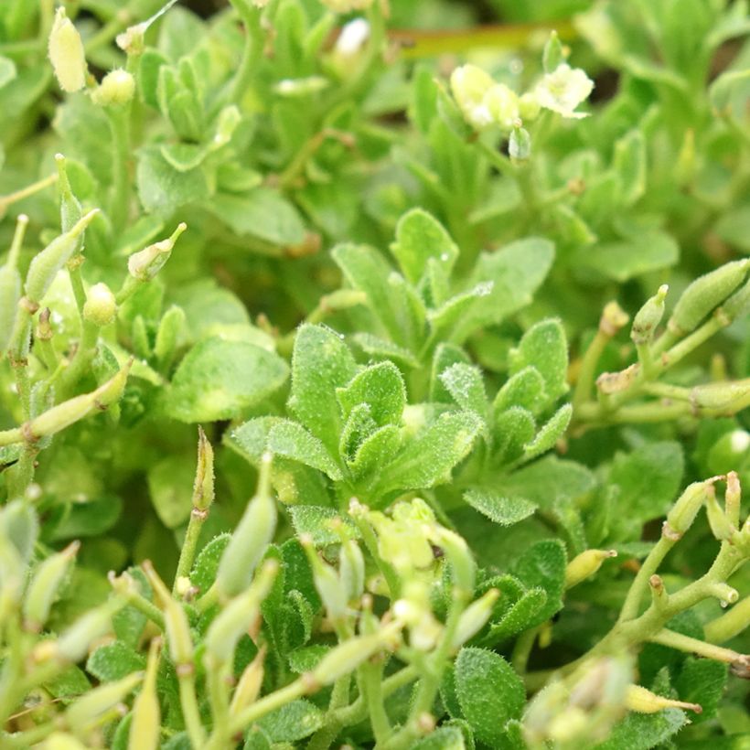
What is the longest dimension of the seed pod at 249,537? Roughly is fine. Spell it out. Twelve millimetres.
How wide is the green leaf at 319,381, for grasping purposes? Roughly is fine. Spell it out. Six millimetres.
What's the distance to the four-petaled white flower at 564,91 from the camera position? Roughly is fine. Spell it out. One hundred eighty-five millimetres.
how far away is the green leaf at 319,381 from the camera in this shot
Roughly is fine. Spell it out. One hundred seventy millimetres.
